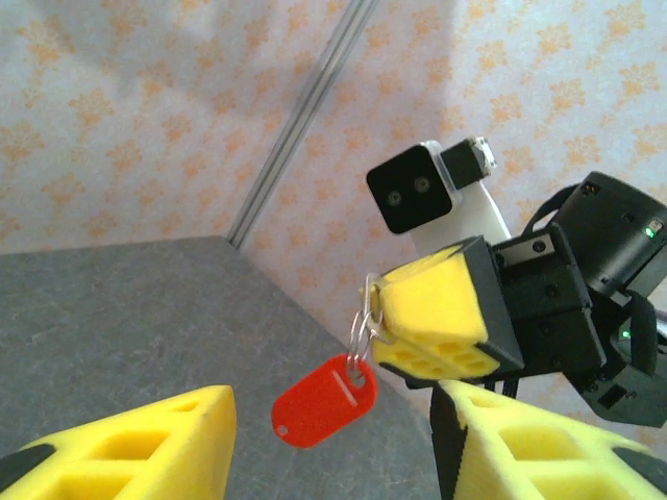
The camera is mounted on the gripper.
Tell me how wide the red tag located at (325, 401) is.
Roughly 0.8 inches.
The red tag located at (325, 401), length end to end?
Estimated 1.6 inches.
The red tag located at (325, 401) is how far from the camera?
About 5.4 inches.
